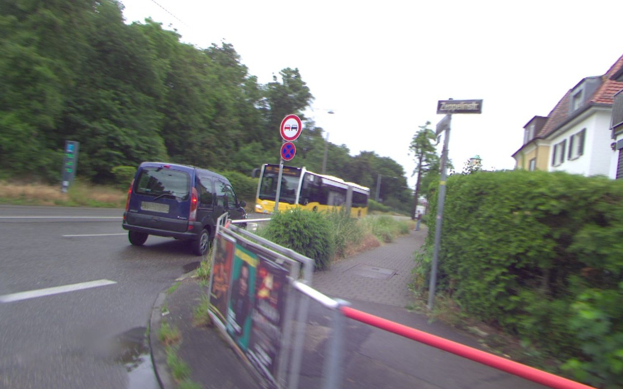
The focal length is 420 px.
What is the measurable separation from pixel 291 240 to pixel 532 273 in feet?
14.2

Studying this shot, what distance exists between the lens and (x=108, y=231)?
35.3ft

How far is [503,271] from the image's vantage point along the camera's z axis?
4.74m

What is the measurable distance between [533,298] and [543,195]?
43.1 inches

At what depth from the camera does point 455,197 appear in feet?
21.1

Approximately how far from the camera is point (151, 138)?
27790 mm

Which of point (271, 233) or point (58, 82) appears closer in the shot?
point (271, 233)

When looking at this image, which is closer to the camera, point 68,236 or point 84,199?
point 68,236

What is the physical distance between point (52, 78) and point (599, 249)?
930 inches

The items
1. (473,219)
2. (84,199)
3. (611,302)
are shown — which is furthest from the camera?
(84,199)

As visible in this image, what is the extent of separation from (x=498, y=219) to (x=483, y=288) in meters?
0.85

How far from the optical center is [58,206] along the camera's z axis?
15.7 meters

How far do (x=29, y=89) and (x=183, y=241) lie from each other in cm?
1632

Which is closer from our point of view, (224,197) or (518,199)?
(518,199)

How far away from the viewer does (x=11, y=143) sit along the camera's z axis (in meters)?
20.0

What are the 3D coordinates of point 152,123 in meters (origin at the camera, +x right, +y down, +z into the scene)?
(-9.96, -4.28, 27.27)

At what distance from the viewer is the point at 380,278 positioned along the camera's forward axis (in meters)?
8.20

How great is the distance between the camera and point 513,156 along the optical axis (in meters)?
40.1

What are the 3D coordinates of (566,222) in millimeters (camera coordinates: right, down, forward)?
(2696, 282, 4205)

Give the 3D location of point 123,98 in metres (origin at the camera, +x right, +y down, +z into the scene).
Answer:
(-11.40, -5.61, 26.42)

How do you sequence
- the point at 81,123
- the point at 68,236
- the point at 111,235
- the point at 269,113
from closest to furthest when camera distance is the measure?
the point at 68,236 → the point at 111,235 → the point at 81,123 → the point at 269,113

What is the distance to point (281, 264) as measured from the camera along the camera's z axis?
278 inches

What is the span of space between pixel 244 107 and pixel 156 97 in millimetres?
18109
